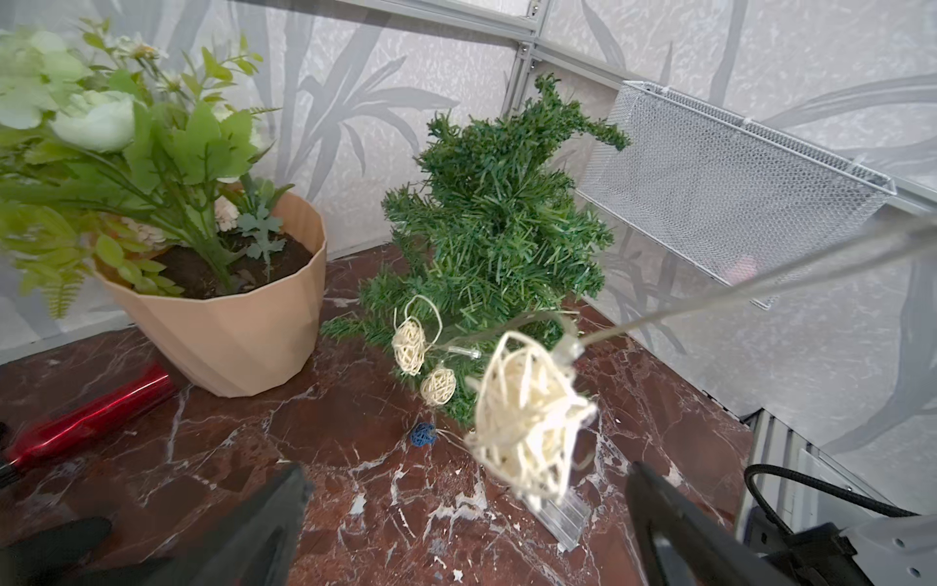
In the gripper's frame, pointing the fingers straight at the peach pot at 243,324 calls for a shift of 8.3 inches left and 3.1 inches down.
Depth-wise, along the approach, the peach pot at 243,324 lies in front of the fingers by 8.0 inches.
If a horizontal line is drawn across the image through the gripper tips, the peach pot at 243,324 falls above it.
